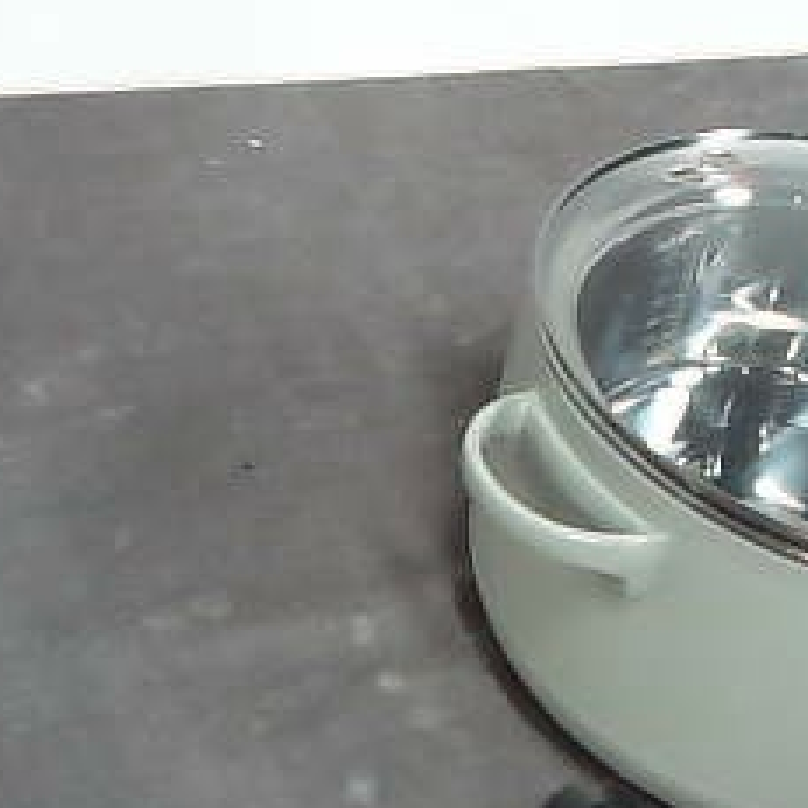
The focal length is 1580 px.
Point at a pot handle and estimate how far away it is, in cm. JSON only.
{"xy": [620, 554], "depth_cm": 44.0}
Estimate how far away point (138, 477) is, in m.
0.592
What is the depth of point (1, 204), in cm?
70.0
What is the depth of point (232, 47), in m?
0.811
